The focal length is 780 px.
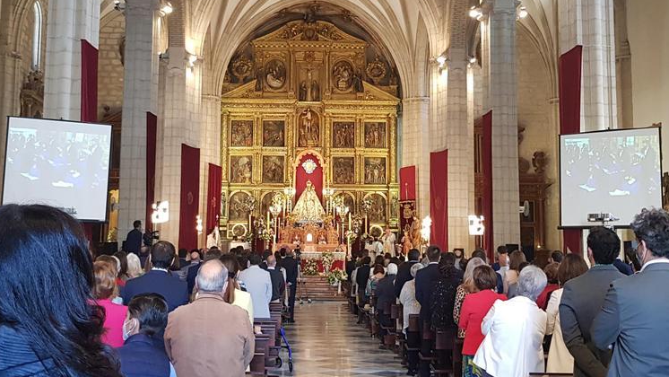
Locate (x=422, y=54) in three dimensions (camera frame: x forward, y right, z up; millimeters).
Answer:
(28060, 3166, 4816)

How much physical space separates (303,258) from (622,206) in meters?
18.6

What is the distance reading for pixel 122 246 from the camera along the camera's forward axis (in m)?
12.3

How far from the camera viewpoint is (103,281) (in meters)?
4.60

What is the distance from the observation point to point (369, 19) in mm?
30428

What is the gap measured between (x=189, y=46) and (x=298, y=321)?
9193 mm

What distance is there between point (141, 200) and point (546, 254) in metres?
9.16

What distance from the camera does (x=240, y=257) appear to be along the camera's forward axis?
1349 centimetres

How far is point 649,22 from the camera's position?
18.7 meters

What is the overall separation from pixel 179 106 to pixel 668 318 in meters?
18.3

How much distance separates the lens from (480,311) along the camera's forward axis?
5.54 m

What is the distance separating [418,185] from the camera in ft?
91.3

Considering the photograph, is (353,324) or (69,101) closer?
(69,101)

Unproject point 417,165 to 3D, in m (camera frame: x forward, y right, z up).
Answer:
(29.16, 3.08, 0.85)

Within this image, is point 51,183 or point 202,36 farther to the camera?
point 202,36

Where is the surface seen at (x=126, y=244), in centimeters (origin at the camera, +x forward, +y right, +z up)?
(1219, -326, -88)

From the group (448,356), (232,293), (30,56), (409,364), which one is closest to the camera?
(232,293)

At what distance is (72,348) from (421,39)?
27.4 m

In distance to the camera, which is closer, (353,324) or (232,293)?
(232,293)

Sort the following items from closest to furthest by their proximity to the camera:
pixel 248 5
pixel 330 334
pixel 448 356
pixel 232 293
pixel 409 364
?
pixel 232 293, pixel 448 356, pixel 409 364, pixel 330 334, pixel 248 5

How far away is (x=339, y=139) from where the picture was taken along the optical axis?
1267 inches

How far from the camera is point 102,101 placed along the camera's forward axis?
26.9 meters

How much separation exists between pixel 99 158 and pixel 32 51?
14786 mm
